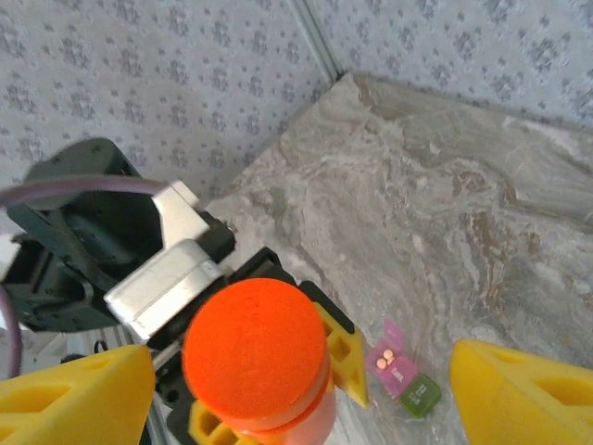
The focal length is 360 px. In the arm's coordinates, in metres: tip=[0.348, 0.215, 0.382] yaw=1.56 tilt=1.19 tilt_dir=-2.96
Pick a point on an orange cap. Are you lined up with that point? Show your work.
Orange cap: pixel (256, 359)
Spot straight below the gripper: below the image
Offset right in the image ≈ -0.024 m
Offset up in the image ≈ 0.010 m
Image right, in the arm's axes = (cos(yaw), sin(yaw)) = (cos(1.56), sin(1.56)) = (0.011, 1.000)
Image up, in the arm's axes = (-sin(yaw), cos(yaw)) = (-1.000, 0.011)
Move = offset right * image right + offset up * image up = -0.024 * (0.011, 1.000) + 0.010 * (-1.000, 0.011) = (-0.010, -0.024) m
Goal = tip + move = (0.348, 0.215) + (-0.010, -0.024) = (0.338, 0.191) m
Length of the move = sqrt((-0.010)^2 + (-0.024)^2) = 0.026 m
Lined up (within 0.02 m)? 0.026 >= 0.02, so no
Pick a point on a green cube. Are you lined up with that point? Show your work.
Green cube: pixel (421, 396)
Spot straight below the gripper: below the image
Offset right in the image ≈ -0.019 m
Offset up in the image ≈ 0.073 m
Image right, in the arm's axes = (cos(yaw), sin(yaw)) = (cos(1.56), sin(1.56)) = (0.011, 1.000)
Image up, in the arm's axes = (-sin(yaw), cos(yaw)) = (-1.000, 0.011)
Move = offset right * image right + offset up * image up = -0.019 * (0.011, 1.000) + 0.073 * (-1.000, 0.011) = (-0.073, -0.018) m
Goal = tip + move = (0.348, 0.215) + (-0.073, -0.018) = (0.275, 0.197) m
Length of the move = sqrt((-0.073)^2 + (-0.018)^2) = 0.075 m
Lined up (within 0.02 m)? 0.075 >= 0.02, so no
